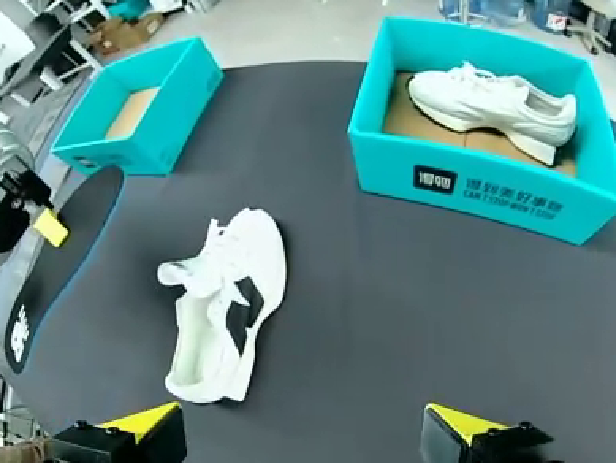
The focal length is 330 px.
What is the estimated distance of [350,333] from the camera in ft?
1.422

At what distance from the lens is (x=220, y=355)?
0.385 metres

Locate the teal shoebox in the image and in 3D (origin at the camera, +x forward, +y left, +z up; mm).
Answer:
(114,154), at (609, 402, 178)

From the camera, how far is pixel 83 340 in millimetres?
560

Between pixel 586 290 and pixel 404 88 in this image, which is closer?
pixel 586 290

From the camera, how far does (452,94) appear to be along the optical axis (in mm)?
471

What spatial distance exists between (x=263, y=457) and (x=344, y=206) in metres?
0.394

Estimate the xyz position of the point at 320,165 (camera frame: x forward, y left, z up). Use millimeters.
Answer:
(555, -21, 111)

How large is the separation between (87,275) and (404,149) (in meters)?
0.674

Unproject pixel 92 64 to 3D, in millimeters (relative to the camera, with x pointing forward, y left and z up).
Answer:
(2769, 2300, 1960)

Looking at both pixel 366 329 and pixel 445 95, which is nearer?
pixel 366 329

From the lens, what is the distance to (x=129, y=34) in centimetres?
272.8

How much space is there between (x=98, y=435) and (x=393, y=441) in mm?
405

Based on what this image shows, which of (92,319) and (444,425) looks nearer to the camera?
(444,425)

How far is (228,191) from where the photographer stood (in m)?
0.587

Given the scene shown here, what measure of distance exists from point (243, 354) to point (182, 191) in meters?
0.350

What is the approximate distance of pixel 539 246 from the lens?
16.13 inches

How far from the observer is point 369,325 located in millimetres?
431
